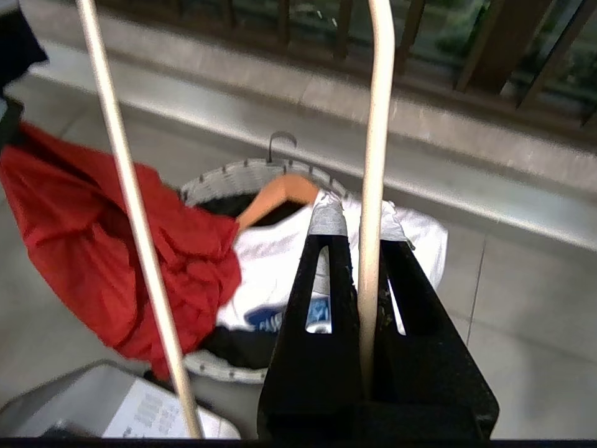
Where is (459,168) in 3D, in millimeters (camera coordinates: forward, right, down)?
(844, 345, -119)

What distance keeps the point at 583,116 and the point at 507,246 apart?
35.1cm

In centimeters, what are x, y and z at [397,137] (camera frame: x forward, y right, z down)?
(81.5, 20.4, -17.6)

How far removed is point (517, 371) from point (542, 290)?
21.1cm

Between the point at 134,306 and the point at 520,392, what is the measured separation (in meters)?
0.774

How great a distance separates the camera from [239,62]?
2.919 ft

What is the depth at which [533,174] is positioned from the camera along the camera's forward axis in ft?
2.466

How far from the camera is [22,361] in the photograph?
3.025 feet

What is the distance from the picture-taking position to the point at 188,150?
1180mm

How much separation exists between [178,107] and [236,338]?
28.91 inches

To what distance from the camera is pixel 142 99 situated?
1.106 meters

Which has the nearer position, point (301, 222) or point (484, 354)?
point (301, 222)

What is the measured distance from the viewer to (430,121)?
0.809 meters

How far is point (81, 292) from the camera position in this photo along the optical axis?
468 mm

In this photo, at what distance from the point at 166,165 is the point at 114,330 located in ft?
2.440

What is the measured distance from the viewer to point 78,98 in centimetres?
125.0

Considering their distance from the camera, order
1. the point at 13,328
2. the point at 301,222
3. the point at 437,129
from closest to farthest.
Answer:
1. the point at 301,222
2. the point at 437,129
3. the point at 13,328

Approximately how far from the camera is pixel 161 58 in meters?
0.907

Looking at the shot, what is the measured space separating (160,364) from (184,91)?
70.8 cm

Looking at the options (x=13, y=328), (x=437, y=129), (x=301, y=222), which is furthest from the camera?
(x=13, y=328)

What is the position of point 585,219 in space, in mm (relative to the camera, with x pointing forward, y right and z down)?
(827, 618, -10)

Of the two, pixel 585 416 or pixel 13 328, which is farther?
pixel 13 328

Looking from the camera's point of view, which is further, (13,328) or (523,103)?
(13,328)
